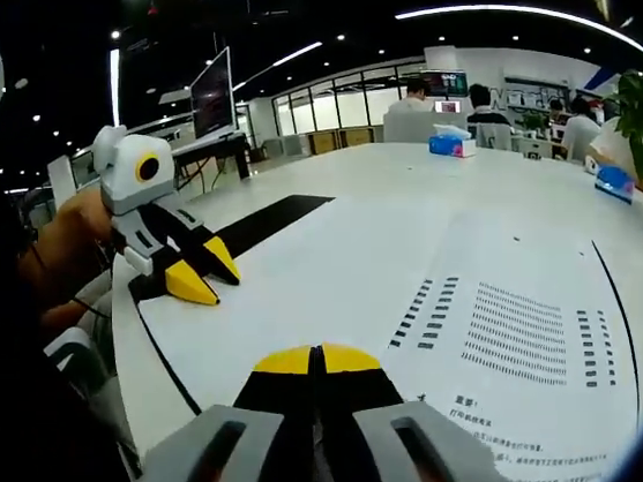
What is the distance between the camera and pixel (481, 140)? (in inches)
60.8 in.
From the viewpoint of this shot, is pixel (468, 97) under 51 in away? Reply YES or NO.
NO.
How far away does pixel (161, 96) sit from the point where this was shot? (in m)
3.841 m.
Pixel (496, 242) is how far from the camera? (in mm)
183 mm.
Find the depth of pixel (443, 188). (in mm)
360 mm.
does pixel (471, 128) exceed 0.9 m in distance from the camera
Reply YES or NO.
YES.
